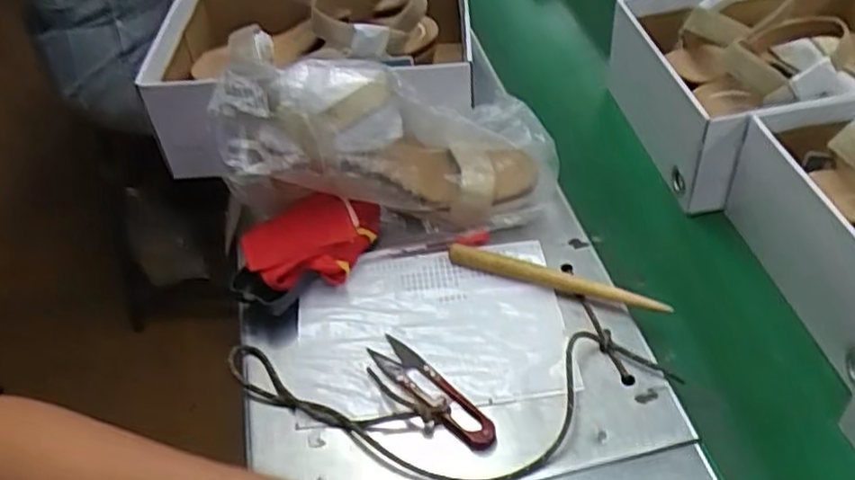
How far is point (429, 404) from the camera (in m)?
0.506
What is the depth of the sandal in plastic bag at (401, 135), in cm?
60.2
